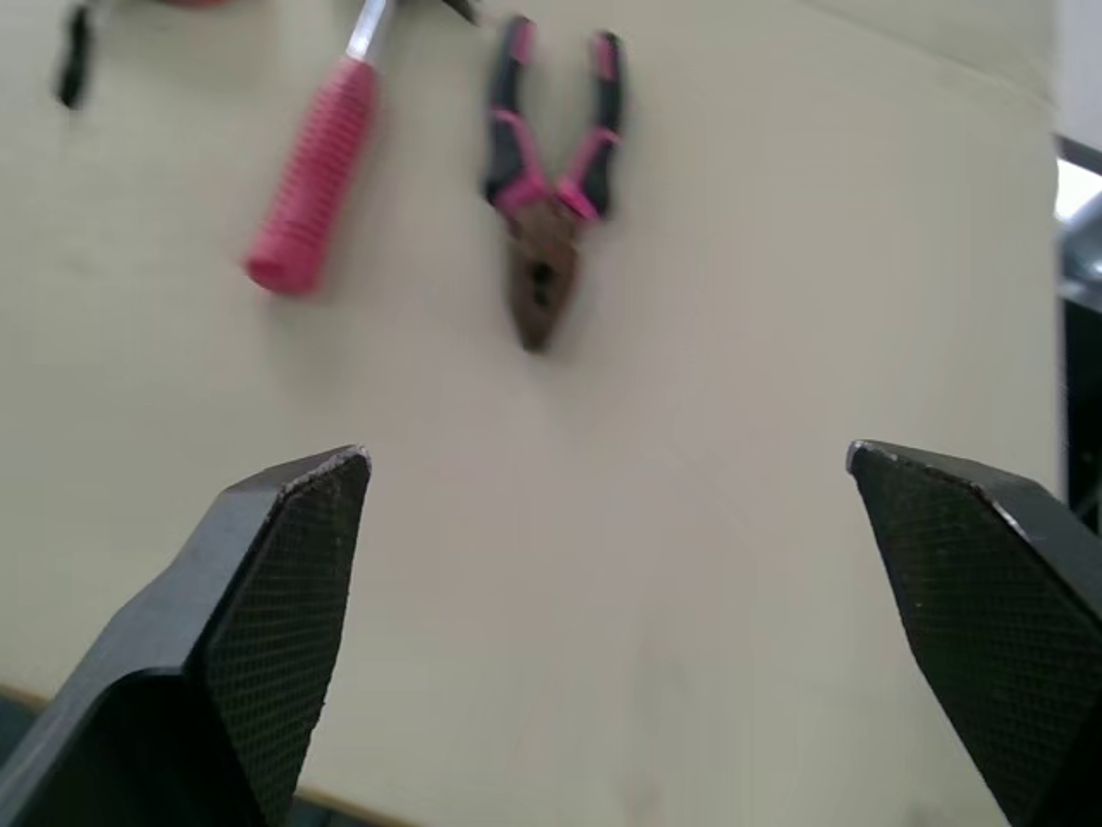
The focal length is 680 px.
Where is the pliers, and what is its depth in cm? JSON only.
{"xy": [544, 216], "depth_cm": 23.9}
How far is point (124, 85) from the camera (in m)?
0.25
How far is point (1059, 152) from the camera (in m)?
0.33
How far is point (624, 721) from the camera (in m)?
0.20
